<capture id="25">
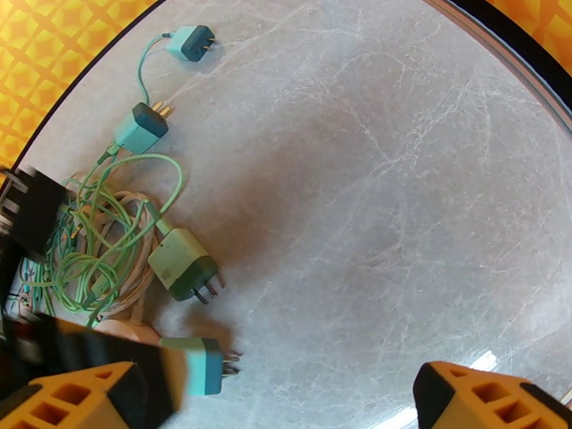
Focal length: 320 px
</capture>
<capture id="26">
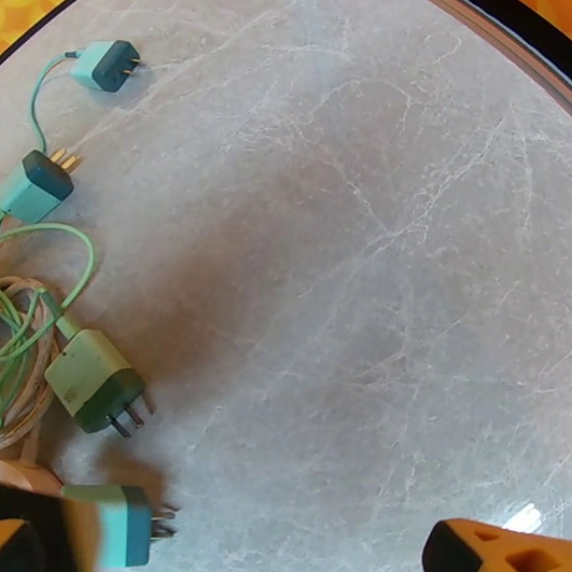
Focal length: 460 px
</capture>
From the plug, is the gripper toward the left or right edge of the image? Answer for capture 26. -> right
